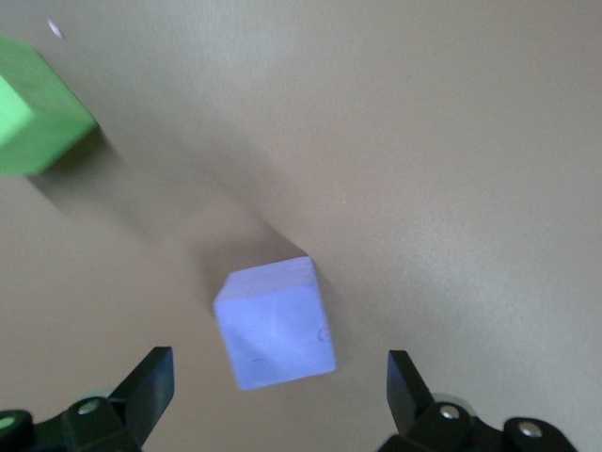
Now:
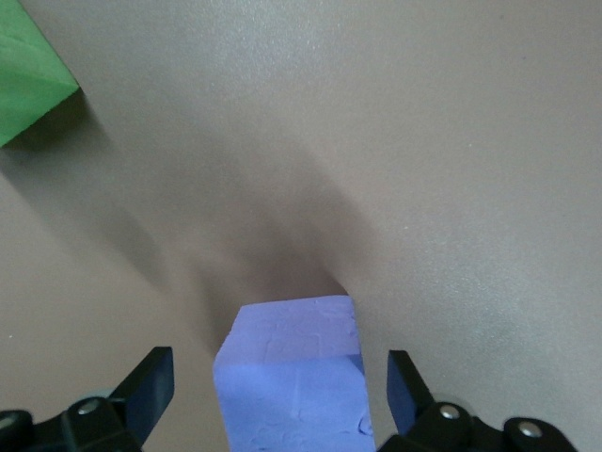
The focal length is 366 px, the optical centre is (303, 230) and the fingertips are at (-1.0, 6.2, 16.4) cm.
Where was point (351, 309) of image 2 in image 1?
[310, 263]
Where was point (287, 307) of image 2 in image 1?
[264, 268]
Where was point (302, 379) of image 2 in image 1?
[276, 305]
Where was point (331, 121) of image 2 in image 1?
[282, 131]
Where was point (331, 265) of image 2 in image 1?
[293, 235]
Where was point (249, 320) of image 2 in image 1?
[237, 279]
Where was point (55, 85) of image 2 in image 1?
[80, 123]
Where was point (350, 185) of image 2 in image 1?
[300, 175]
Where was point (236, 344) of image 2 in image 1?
[229, 291]
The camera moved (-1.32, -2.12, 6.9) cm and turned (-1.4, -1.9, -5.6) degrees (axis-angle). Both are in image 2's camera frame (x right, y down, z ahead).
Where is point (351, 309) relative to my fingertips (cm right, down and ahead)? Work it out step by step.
Match in image 1: (310, 263)
Lens distortion: small
With the camera's turn undone = (310, 263) rotated by (1.4, 1.9, 5.6) degrees = (319, 255)
Parallax in y = 255 - 309 = -54 px
Pixels from centre = 255 - 230 = 25 px
Depth = (focal length * move down - pixels from centre * move ahead) / parallax = (366 * (-2.12) - 25 * 6.9) / (-54) = (-775.92 - 172.5) / (-54) = -948.42 / (-54) = 17.6 cm
Right of the camera = (x - centre x) * depth / focal length = (351 - 303) * 17.6 / 366 = 2.3 cm
Down from the camera = (y - centre y) * depth / focal length = (309 - 230) * 17.6 / 366 = 3.8 cm
Offset = (right, down, depth) - fingertips = (2.3, 3.8, 17.6) - (-1.0, 6.2, 16.4) = (3.3, -2.4, 1.2) cm
Between the fingers? no
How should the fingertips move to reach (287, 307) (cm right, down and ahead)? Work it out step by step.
Match in image 1: (264, 268)
Lens distortion: small
With the camera's turn undone = (264, 268) rotated by (1.4, 1.9, 5.6) degrees = (273, 256)
Parallax in y = 256 - 307 = -51 px
Pixels from centre = 256 - 230 = 26 px
Depth = (focal length * move down - pixels from centre * move ahead) / parallax = (366 * (-2.12) - 26 * 6.9) / (-51) = (-775.92 - 179.4) / (-51) = -955.32 / (-51) = 18.7 cm
Right of the camera = (x - centre x) * depth / focal length = (287 - 303) * 18.7 / 366 = -0.8 cm
Down from the camera = (y - centre y) * depth / focal length = (307 - 230) * 18.7 / 366 = 3.9 cm
Offset = (right, down, depth) - fingertips = (-0.8, 3.9, 18.7) - (-1.0, 6.2, 16.4) = (0.2, -2.3, 2.3) cm
Between the fingers? no
